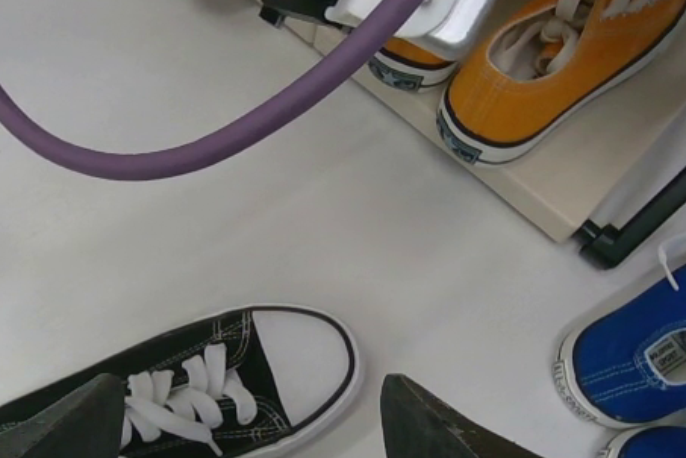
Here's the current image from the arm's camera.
From the gripper, is the orange shoe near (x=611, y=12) toward the right or left edge of the image? right
Would a 63 centimeters advance along the gripper axis move the fingertips beyond the level of the orange shoe? True or false? true
